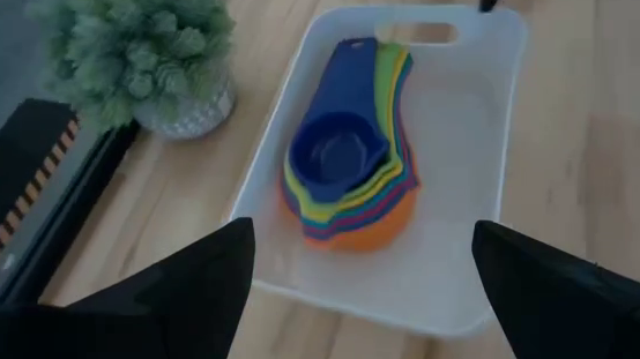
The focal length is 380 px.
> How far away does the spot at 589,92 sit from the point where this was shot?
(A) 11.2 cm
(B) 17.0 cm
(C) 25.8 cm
(C)
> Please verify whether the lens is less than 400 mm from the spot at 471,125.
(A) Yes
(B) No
(A)
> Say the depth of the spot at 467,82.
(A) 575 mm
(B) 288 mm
(B)
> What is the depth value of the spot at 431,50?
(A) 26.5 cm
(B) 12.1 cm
(A)
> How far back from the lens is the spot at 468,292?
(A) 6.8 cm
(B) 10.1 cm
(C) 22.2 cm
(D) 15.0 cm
(C)
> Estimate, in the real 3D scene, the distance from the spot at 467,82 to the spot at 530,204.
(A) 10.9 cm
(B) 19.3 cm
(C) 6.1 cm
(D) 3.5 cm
(A)
